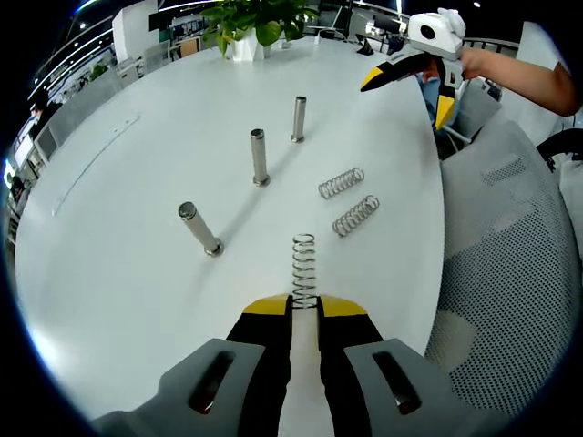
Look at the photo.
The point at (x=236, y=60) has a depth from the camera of 0.47 metres.
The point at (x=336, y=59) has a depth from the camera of 0.56 metres.
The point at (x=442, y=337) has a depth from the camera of 0.12 metres.
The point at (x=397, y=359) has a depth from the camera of 0.05 metres.
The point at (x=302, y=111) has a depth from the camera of 0.19 metres.
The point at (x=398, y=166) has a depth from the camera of 0.22 metres.
